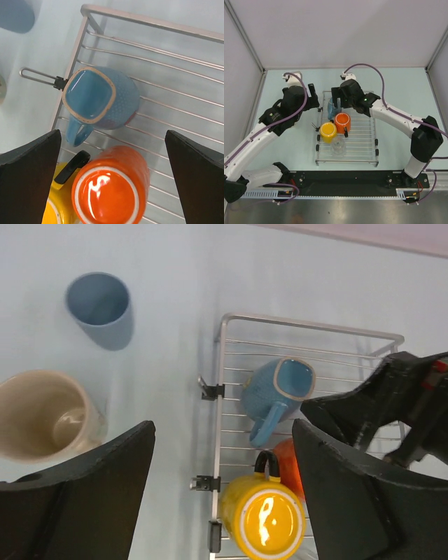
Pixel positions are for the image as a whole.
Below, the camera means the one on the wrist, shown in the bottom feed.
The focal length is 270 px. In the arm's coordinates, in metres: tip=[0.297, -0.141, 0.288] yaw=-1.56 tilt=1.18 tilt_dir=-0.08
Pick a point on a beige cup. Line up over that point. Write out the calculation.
Beige cup: pixel (45, 414)
Spot straight below the gripper: (188, 458)
Gap right in the image ≈ -0.183 m
Gap up in the image ≈ 0.049 m
Image right, in the arm's axes = (cos(yaw), sin(yaw)) = (cos(-1.56), sin(-1.56)) = (0.011, -1.000)
Image up, in the arm's axes = (-sin(yaw), cos(yaw)) = (1.000, 0.011)
Move = gap right × image right + gap up × image up = -0.183 × (0.011, -1.000) + 0.049 × (1.000, 0.011) = (0.047, 0.184) m
New position = tip + move = (0.297, -0.141) + (0.047, 0.184) = (0.344, 0.043) m
Distance to move = √(0.047² + 0.184²) = 0.190 m
Lined up before the move (within 0.02 m)? 0.190 ≥ 0.02, so no
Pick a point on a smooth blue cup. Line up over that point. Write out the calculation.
Smooth blue cup: pixel (100, 308)
Spot straight below the gripper: (188, 458)
Gap right in the image ≈ -0.136 m
Gap up in the image ≈ 0.204 m
Image right, in the arm's axes = (cos(yaw), sin(yaw)) = (cos(-1.56), sin(-1.56)) = (0.011, -1.000)
Image up, in the arm's axes = (-sin(yaw), cos(yaw)) = (1.000, 0.011)
Move = gap right × image right + gap up × image up = -0.136 × (0.011, -1.000) + 0.204 × (1.000, 0.011) = (0.203, 0.138) m
New position = tip + move = (0.297, -0.141) + (0.203, 0.138) = (0.500, -0.003) m
Distance to move = √(0.203² + 0.138²) = 0.245 m
Lined up before the move (within 0.02 m)? 0.245 ≥ 0.02, so no
